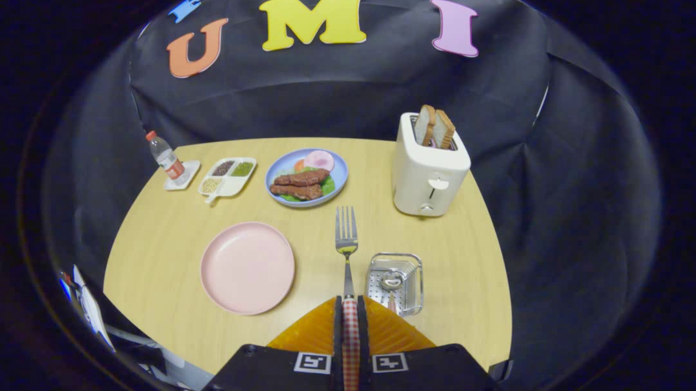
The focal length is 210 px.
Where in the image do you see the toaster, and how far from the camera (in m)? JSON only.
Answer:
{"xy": [429, 172], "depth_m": 0.340}

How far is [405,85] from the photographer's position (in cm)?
58.9

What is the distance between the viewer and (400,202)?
1.408ft

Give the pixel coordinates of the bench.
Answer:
(163, 242)

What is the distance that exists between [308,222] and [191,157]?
63.7cm

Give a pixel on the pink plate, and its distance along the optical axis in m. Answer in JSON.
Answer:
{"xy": [247, 267], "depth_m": 0.344}

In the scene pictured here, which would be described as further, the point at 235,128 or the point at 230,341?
the point at 235,128

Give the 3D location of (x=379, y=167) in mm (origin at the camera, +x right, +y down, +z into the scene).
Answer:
(85, -89, 563)

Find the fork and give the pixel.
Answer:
[347,240]

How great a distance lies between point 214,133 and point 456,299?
1061 millimetres

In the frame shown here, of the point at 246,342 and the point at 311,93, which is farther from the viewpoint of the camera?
the point at 311,93

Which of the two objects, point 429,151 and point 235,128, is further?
point 235,128

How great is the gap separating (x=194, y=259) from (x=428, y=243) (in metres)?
0.52

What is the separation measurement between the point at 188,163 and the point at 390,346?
834 mm

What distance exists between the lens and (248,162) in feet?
1.86

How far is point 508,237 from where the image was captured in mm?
706

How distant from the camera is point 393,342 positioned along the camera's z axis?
7.2cm

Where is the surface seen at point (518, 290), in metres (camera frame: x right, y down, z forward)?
(0.747, 0.459, 0.578)

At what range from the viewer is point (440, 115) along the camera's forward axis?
0.37m

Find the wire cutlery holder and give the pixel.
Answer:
[396, 280]

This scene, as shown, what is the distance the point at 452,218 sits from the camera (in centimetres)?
44.2

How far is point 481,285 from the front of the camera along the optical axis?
0.31m
